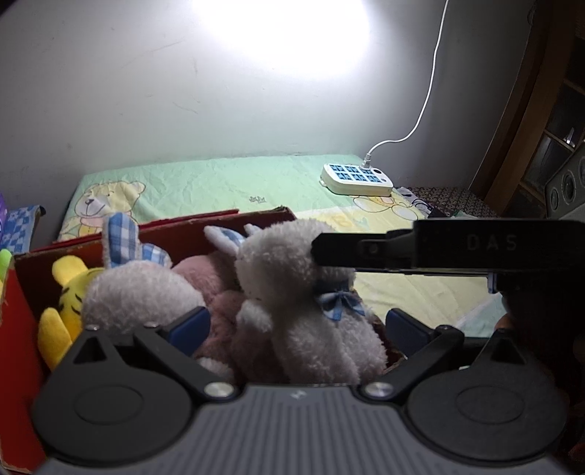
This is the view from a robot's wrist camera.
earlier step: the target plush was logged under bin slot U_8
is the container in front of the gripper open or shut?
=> it's open at the top.
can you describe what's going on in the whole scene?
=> a black gripper is reaching toward an open dark red box packed with soft toys, including grey, pinkish and yellow ones. the box sits on a table with a pale green and cream cover, and a white power strip lies near the back by a grey wall.
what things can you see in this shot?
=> a box of stuffed toys, a white power strip with a cord, a table with a patterned cover and a black gripper.
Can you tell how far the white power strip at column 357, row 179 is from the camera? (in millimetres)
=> 601
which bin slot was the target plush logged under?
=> bin slot U_8
